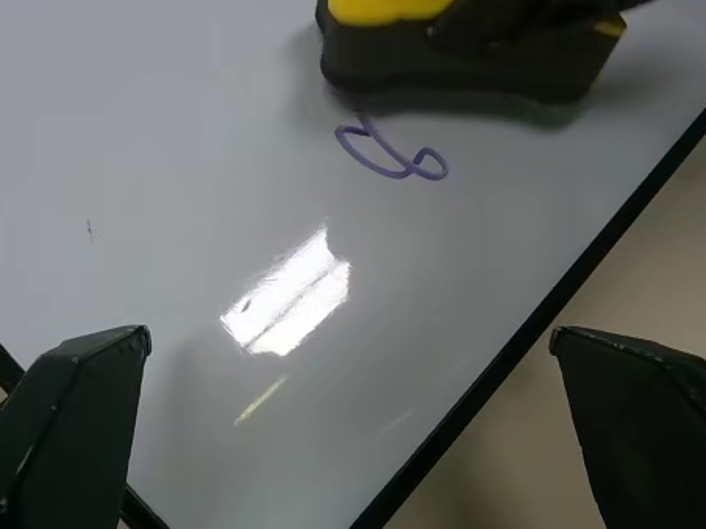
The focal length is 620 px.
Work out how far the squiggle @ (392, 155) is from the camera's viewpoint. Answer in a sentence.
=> The squiggle @ (392, 155) appears at a camera distance of 0.15 metres.
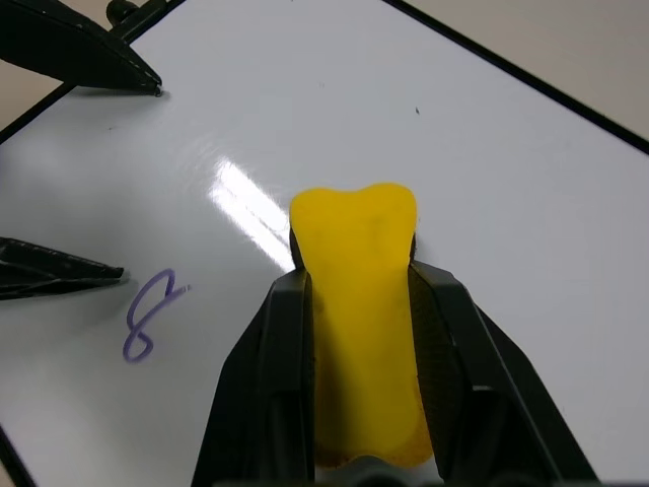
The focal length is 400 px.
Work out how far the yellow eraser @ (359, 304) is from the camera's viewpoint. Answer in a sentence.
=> The yellow eraser @ (359, 304) appears at a camera distance of 0.10 metres.
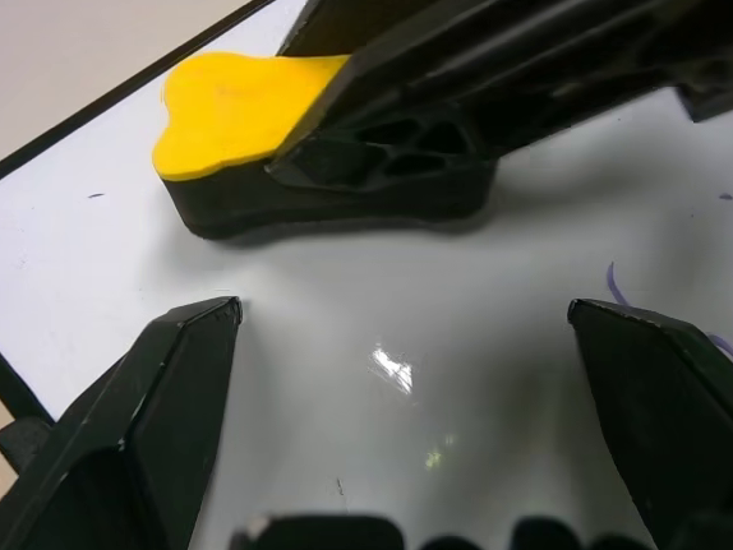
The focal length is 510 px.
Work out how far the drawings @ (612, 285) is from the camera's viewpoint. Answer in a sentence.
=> The drawings @ (612, 285) appears at a camera distance of 0.11 metres.
